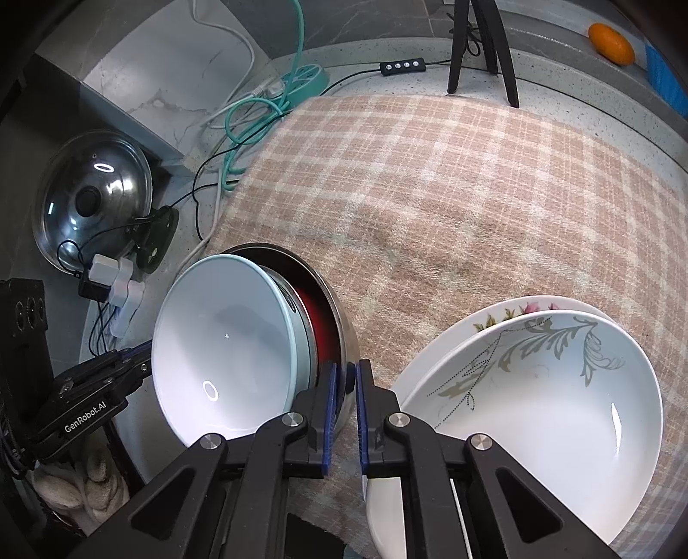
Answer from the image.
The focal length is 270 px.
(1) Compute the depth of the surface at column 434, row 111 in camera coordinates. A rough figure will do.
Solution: 21cm
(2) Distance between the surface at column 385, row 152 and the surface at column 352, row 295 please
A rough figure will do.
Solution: 14cm
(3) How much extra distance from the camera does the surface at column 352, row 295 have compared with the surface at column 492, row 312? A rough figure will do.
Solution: 6cm
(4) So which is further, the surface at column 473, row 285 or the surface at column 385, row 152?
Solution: the surface at column 385, row 152
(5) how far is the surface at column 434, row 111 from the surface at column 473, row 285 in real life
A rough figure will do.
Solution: 19cm
